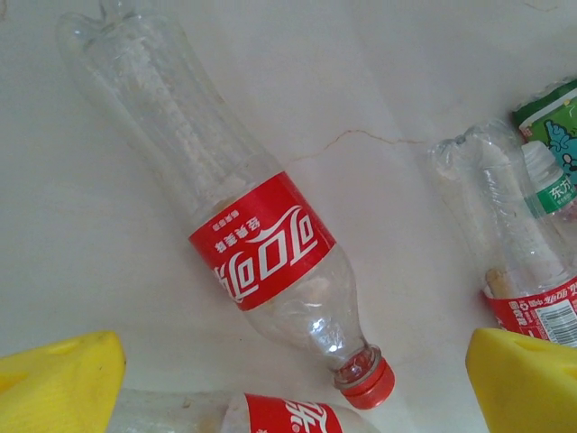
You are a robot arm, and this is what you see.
To line up with the gripper, the barcode at column 557, row 317 should be shifted sideways, as seen in the image, to the left.
Toward the barcode at column 557, row 317, the small green label at column 555, row 196 must move in the image in this vertical direction: down.
As seen in the photo, from the gripper the small green label at column 555, row 196 is off to the right.
